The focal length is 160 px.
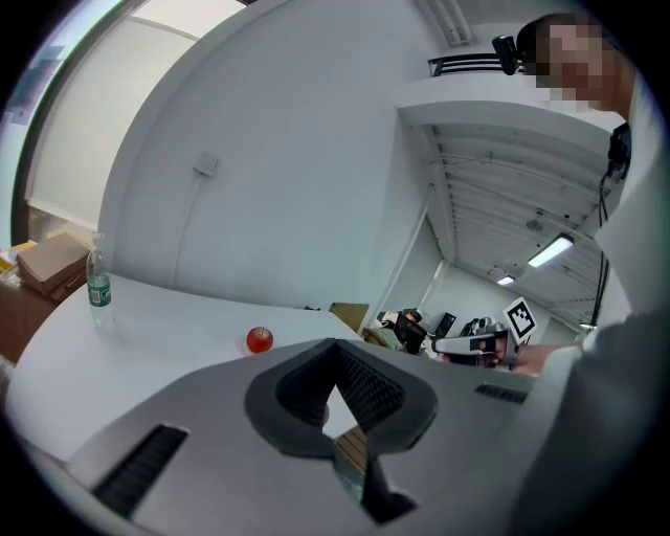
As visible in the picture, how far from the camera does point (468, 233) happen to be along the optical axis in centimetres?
301.2

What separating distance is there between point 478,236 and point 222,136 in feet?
14.233

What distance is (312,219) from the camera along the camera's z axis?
0.842 meters

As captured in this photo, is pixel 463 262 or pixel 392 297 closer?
pixel 392 297

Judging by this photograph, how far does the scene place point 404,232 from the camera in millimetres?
1728

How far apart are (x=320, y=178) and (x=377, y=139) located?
581 mm

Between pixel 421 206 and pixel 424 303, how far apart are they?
499.0cm

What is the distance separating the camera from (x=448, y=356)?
0.709 ft

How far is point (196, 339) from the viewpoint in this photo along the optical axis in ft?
1.103

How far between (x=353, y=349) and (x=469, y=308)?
7.049m

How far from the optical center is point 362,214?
1.105 m

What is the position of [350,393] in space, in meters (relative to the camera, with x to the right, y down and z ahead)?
(0.010, 0.085, 0.088)

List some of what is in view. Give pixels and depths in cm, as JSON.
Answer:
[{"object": "apple", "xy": [259, 340], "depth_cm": 40.4}]

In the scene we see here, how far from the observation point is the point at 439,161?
1.452m

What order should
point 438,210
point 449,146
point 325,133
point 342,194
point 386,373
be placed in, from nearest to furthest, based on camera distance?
point 386,373, point 325,133, point 342,194, point 449,146, point 438,210

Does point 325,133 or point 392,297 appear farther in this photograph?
point 392,297

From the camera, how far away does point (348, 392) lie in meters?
0.090

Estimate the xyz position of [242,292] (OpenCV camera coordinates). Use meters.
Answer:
(-0.459, 0.135, 0.711)
